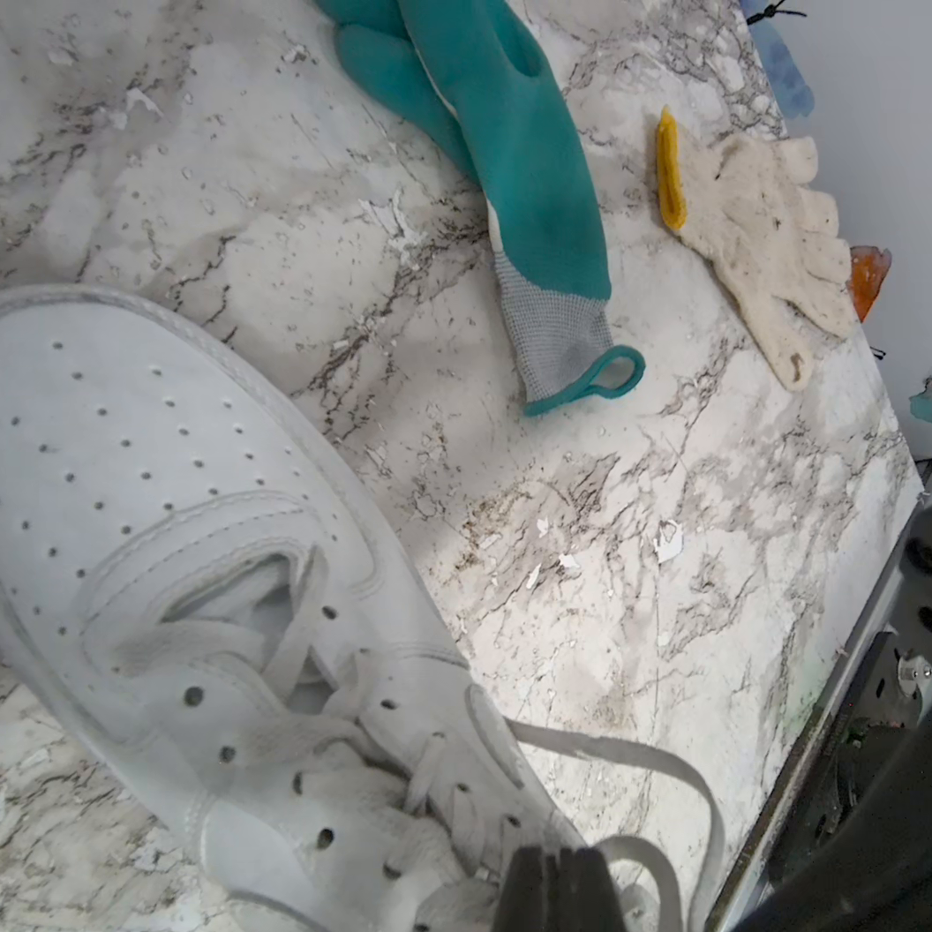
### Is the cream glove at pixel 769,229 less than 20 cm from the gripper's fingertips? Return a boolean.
false

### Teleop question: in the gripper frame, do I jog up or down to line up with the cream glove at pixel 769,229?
up

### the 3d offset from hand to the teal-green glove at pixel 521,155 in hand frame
left 1.2 cm, up 10.9 cm and forward 21.5 cm

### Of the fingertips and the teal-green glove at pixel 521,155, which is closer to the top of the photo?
the teal-green glove at pixel 521,155

